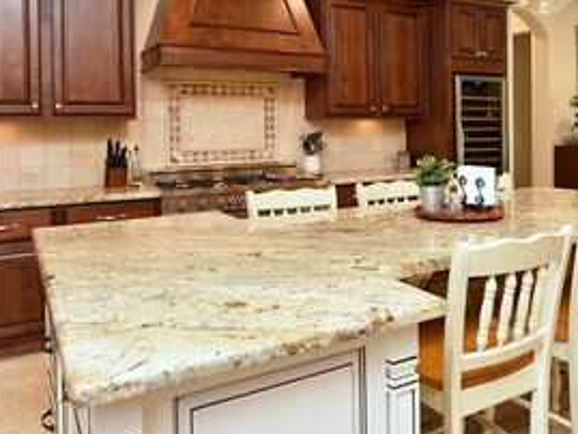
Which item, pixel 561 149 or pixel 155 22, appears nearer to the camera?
pixel 155 22

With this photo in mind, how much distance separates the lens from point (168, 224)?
2.46 m

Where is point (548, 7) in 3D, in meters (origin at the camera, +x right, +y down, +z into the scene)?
(1.33, -1.07, 2.83)

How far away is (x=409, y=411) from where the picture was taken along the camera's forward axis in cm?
134

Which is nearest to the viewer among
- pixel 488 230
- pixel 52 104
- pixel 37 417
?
pixel 488 230

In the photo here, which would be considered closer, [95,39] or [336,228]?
[336,228]

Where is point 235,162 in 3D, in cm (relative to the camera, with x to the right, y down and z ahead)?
(-37, -42, 447)

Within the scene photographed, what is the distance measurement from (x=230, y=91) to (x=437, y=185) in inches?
93.1

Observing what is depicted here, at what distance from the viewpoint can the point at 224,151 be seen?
14.6 feet

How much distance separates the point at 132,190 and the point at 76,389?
293cm

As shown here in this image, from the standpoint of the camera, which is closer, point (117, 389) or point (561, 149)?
point (117, 389)

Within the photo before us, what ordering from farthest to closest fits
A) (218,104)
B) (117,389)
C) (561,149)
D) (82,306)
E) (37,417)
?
(561,149)
(218,104)
(37,417)
(82,306)
(117,389)

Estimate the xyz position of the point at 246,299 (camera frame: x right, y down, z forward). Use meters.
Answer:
(-0.08, 0.17, 1.34)

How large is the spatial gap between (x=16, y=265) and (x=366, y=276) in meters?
2.54

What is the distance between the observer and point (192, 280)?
154 cm

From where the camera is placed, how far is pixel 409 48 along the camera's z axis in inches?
181

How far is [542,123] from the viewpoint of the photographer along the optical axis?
5753 mm

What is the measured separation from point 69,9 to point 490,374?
3129mm

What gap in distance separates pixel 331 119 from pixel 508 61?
157cm

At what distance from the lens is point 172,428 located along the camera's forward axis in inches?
45.2

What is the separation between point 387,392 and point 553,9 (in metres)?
2.41

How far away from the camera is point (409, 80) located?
4.62m

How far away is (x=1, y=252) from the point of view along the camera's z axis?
3.42 metres
